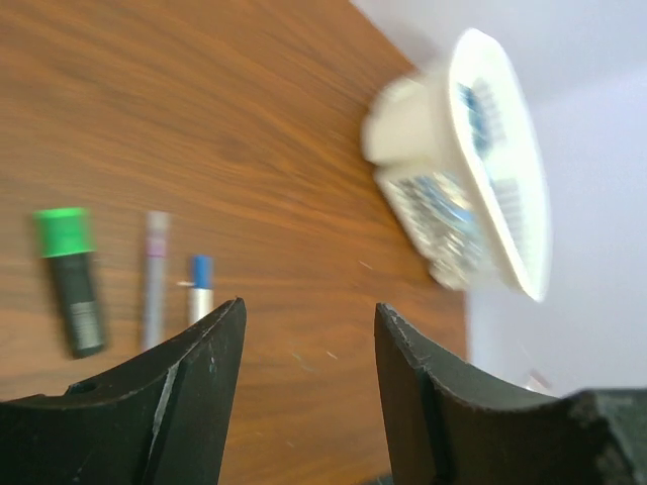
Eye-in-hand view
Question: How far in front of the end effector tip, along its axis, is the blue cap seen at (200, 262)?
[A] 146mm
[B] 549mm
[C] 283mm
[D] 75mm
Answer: [A]

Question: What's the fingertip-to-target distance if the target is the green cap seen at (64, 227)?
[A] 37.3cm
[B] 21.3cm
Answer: [B]

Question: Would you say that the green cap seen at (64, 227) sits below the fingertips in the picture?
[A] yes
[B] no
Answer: [B]

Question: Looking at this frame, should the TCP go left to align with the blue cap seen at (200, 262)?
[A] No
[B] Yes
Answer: [B]

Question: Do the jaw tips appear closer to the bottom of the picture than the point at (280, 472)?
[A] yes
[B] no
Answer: [B]

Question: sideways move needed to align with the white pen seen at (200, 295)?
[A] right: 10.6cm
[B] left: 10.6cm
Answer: [B]

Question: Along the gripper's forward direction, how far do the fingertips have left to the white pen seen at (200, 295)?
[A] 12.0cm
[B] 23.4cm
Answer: [A]

